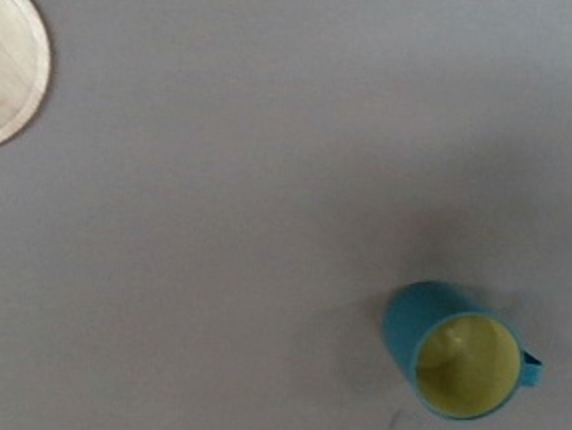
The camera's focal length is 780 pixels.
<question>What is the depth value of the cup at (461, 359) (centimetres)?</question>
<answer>~61.3 cm</answer>
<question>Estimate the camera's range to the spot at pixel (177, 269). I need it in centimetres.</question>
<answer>~60.3 cm</answer>
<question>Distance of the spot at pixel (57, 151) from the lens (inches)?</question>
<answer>~22.7 in</answer>
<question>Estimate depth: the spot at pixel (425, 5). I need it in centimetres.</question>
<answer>~59.3 cm</answer>
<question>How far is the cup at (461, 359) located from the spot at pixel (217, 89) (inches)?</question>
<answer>~11.2 in</answer>
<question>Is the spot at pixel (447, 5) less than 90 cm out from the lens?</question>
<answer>Yes</answer>
